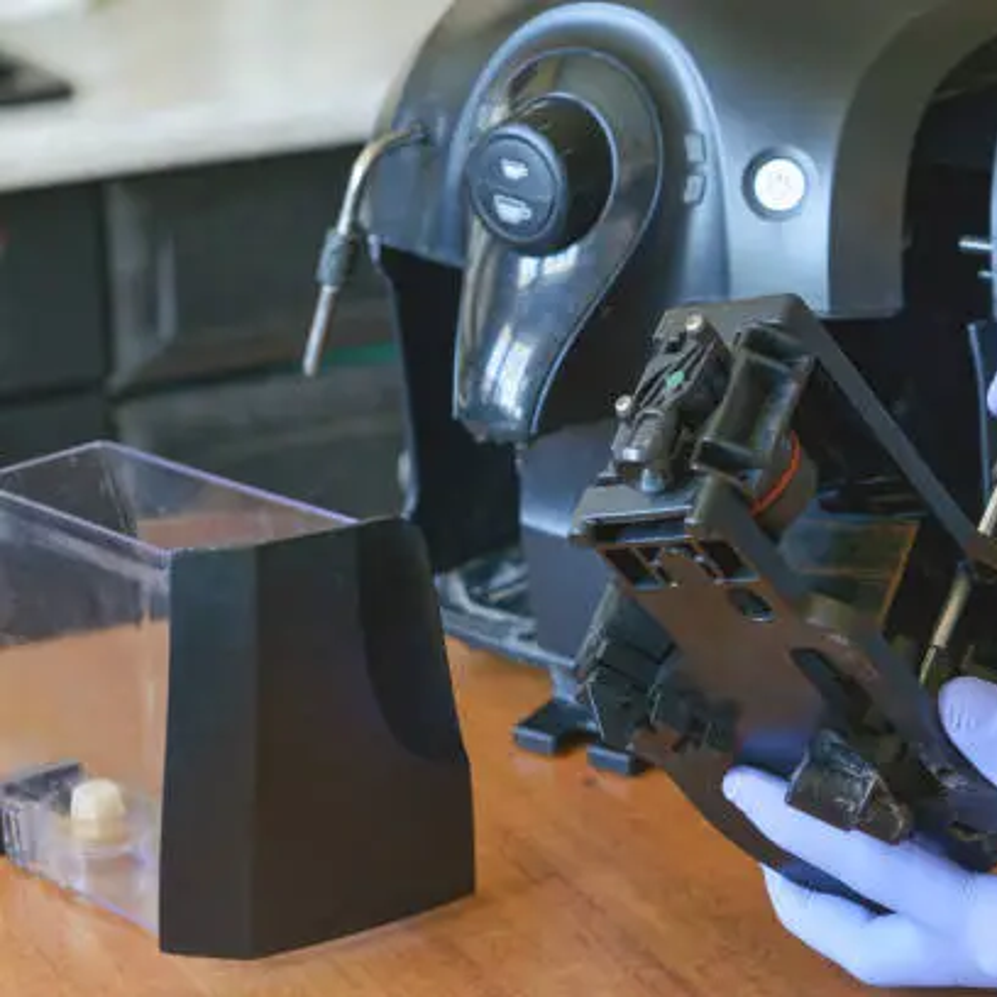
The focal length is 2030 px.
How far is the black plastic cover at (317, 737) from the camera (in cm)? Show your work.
Opposite edges: (315, 533), (315, 943)
Physical span ≈ 17.4 cm
Span in the image = 943 − 533 = 410 px
Distance from the camera = focal length × physical span / span in the image = 2030 × 17.4 / 410 = 86.2 cm
